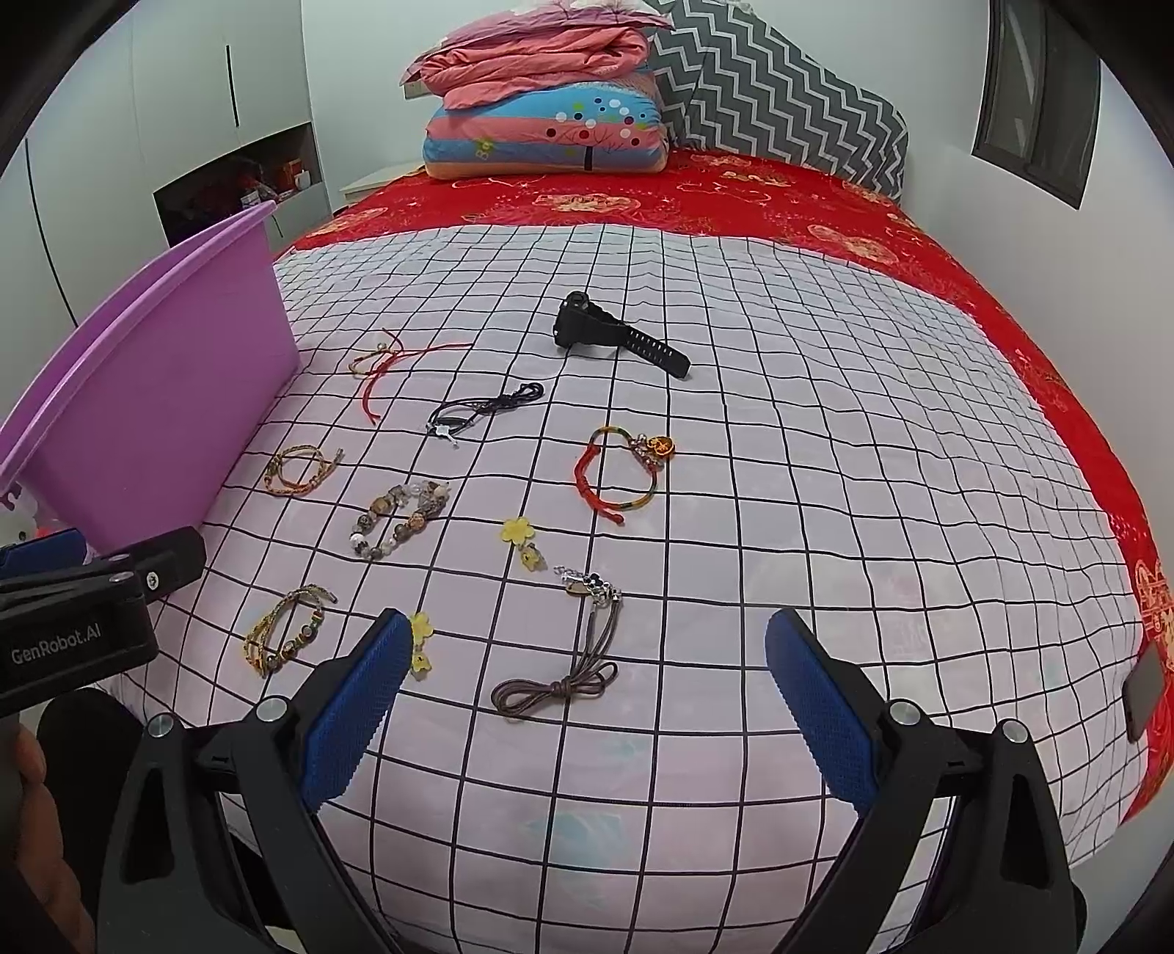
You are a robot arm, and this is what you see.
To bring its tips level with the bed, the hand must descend 112 mm.
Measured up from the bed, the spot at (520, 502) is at 0 mm.
